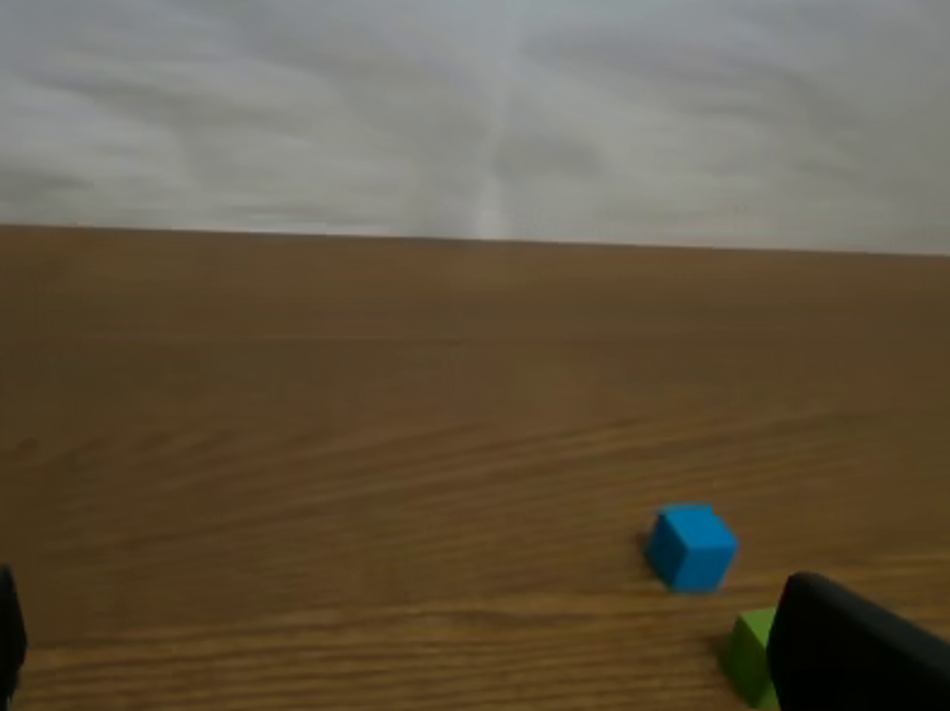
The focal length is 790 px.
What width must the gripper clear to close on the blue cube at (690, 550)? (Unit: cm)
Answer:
That'd be about 3.8 centimetres.
